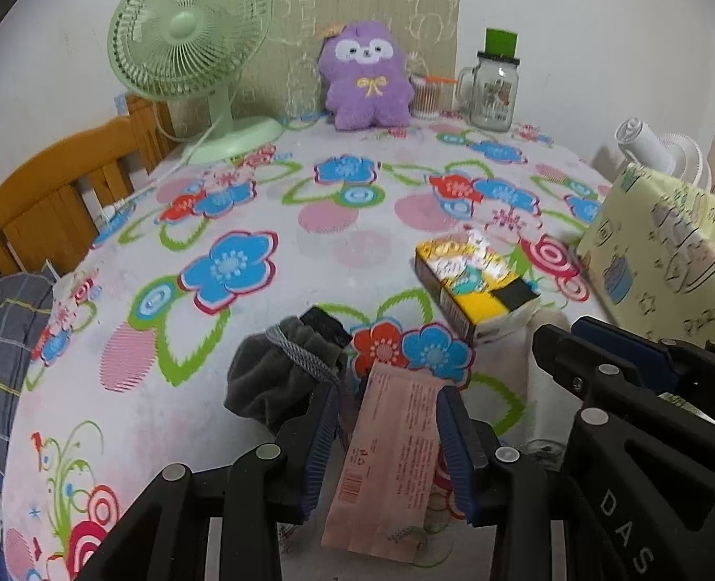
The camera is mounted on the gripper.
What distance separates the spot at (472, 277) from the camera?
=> Around 18 cm.
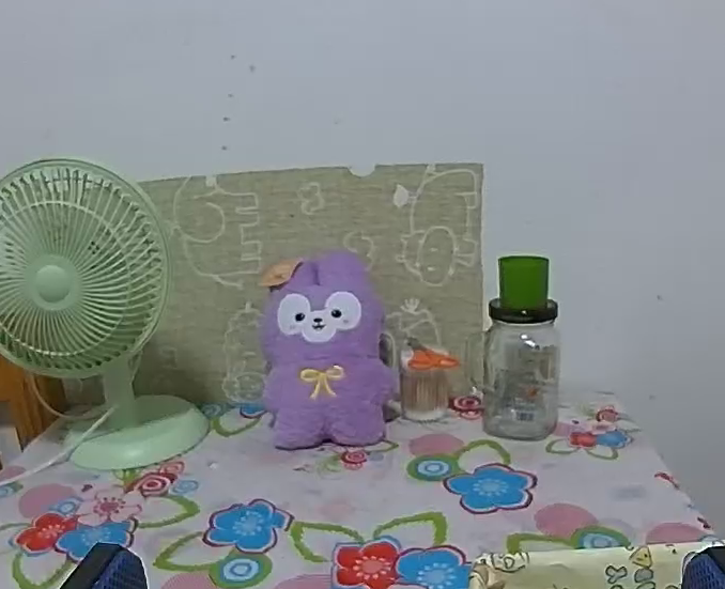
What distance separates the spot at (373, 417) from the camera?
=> Around 69 cm.
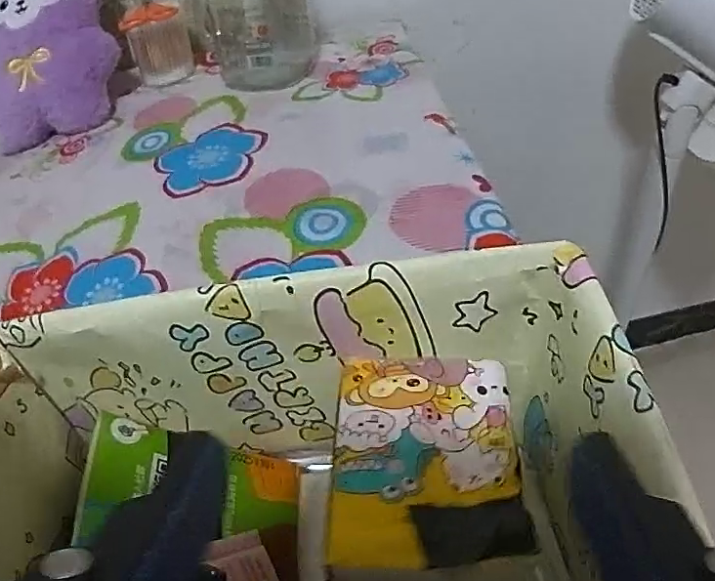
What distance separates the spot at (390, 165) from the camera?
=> Around 39 cm.
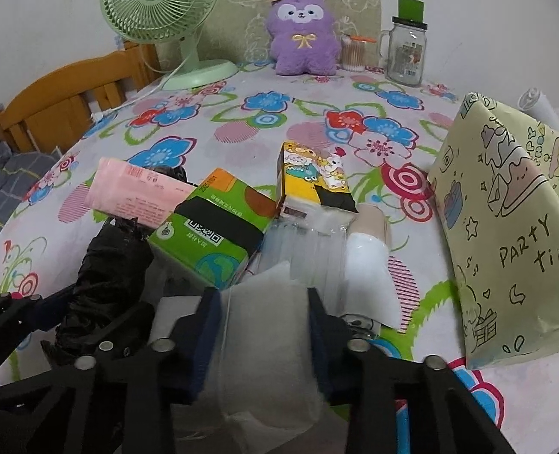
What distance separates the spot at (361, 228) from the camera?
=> Around 16 cm.
